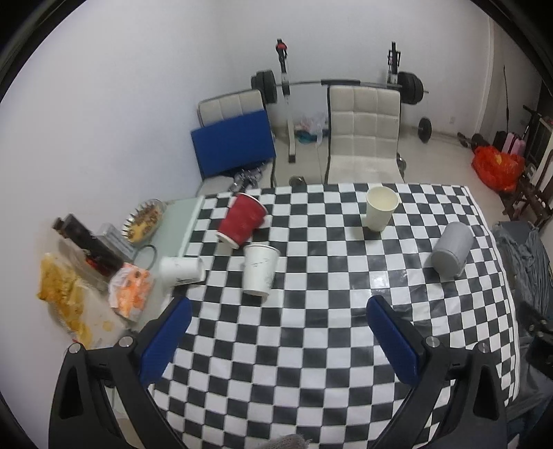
Query: Pixel (196, 69) and pixel (100, 196): which is further from the camera?
Result: Pixel (196, 69)
Query: Pixel (206, 245) and pixel (343, 285): which is further from the camera?
Result: Pixel (206, 245)
Query: Pixel (202, 357) and pixel (116, 260): which is further from the camera?
Result: Pixel (116, 260)
Query: Estimate the distance between the camera and pixel (190, 233).
Result: 56.0 centimetres
